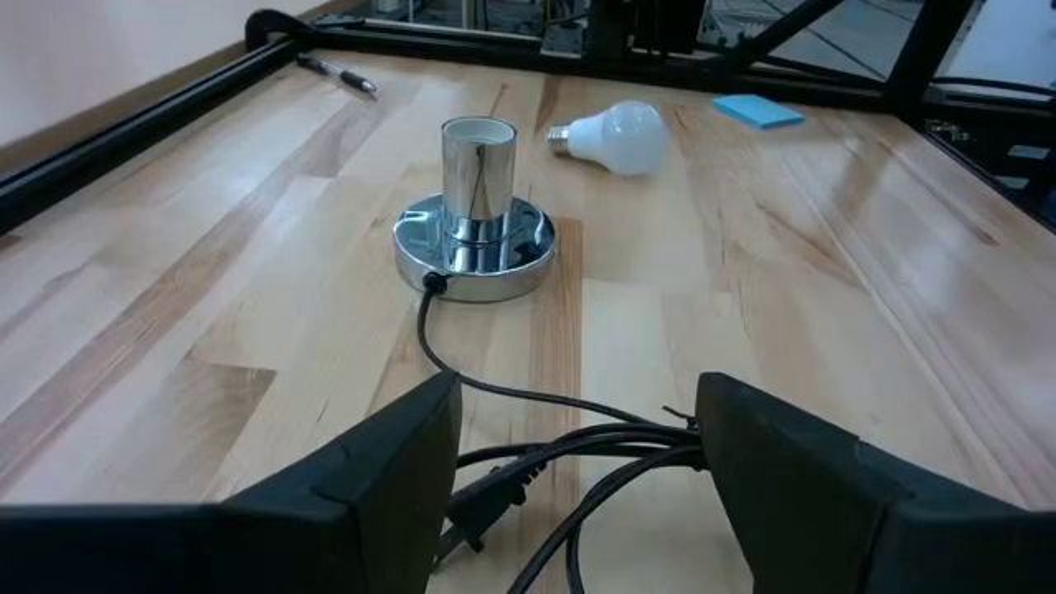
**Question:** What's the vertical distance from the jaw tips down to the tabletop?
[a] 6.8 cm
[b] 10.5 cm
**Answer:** b

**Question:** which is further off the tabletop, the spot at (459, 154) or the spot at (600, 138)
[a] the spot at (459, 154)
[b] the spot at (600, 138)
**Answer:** a

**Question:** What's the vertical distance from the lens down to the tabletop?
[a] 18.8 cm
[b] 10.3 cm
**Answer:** a

